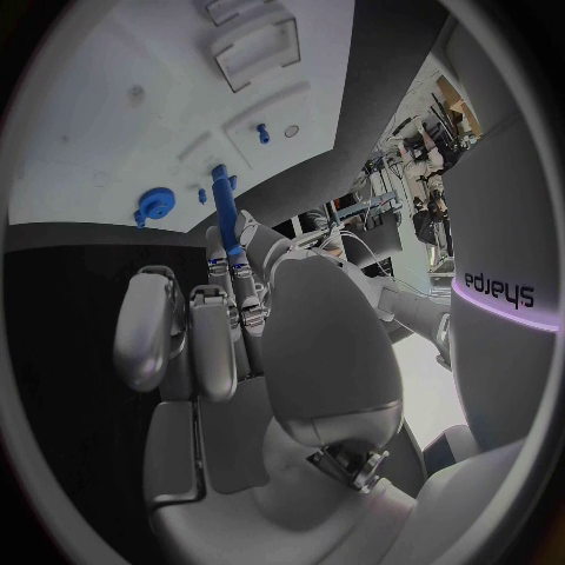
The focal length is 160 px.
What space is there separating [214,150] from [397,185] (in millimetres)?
3168

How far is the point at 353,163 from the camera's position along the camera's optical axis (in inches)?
14.06

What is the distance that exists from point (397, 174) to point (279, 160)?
3.059 metres

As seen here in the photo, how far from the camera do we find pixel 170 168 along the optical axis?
0.544 ft

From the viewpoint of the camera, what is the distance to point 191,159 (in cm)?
16.9

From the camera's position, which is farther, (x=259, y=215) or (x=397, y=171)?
(x=397, y=171)

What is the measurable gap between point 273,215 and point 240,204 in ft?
0.674

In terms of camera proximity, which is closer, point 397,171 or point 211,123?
point 211,123

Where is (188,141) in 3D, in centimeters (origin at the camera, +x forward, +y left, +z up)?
(14.5, 10.8, 13.6)

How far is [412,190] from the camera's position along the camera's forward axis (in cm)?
198.9

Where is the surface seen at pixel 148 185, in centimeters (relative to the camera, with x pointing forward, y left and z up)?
(16.5, 18.5, 11.1)

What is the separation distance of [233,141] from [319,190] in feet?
1.231

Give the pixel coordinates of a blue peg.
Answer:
(232,224)

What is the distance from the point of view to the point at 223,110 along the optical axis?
0.129m

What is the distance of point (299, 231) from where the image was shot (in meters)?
1.565

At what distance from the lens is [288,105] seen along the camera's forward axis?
0.147 meters

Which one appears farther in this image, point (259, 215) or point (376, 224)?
point (376, 224)

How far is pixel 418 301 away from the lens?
1.115 feet
